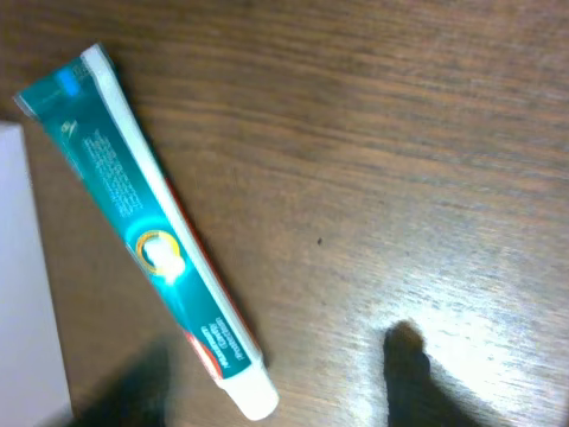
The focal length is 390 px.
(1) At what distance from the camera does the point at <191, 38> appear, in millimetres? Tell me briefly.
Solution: Maybe 125 millimetres.
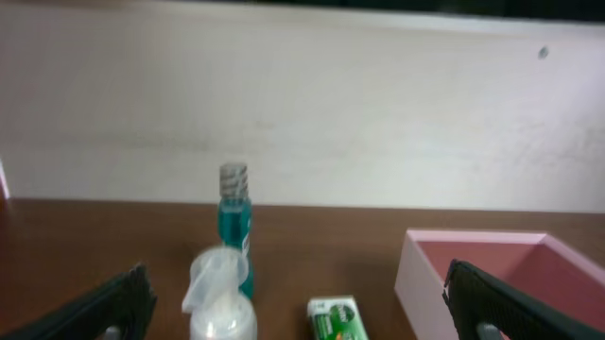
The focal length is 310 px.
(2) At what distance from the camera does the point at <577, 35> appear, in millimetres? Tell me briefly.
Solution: Maybe 579 millimetres.
